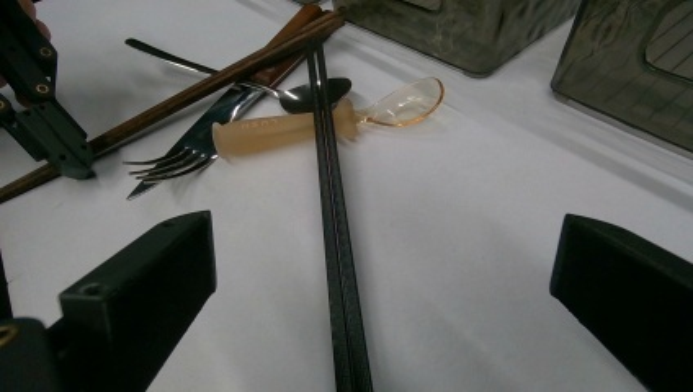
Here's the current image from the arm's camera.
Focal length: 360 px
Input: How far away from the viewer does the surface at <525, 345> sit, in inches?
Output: Its depth is about 4.8 inches.
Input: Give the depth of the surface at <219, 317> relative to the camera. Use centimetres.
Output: Roughly 14.4 centimetres.
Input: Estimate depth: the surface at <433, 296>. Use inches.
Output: 5.4 inches or so.
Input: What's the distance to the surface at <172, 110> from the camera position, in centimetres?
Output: Its depth is about 23.0 centimetres.
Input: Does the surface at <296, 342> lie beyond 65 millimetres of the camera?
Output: yes
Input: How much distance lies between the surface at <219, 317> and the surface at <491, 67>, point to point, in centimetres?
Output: About 20.1 centimetres apart.
